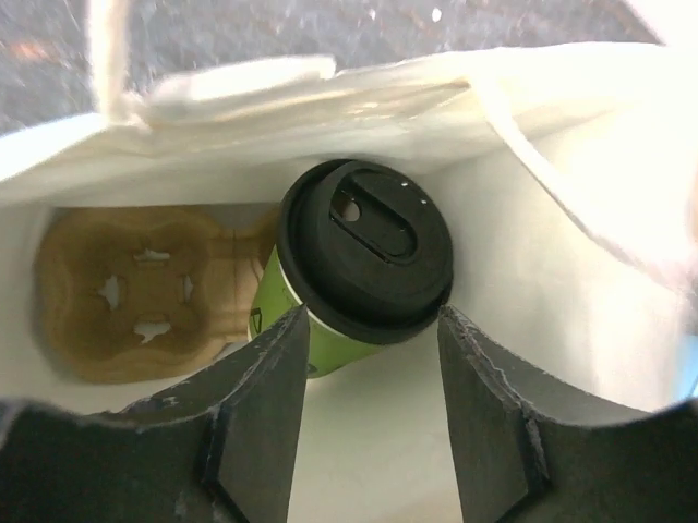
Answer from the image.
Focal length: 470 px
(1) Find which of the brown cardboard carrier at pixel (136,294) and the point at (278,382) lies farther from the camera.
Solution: The brown cardboard carrier at pixel (136,294) is the farther one.
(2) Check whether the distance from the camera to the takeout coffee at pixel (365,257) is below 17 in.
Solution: Yes.
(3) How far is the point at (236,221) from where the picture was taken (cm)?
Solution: Estimated at 31.0 cm.
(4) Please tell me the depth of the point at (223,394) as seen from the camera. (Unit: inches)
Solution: 3.2 in.
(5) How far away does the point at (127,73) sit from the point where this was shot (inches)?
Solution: 12.9 in.
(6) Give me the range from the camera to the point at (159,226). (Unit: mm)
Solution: The point at (159,226) sits about 301 mm away.
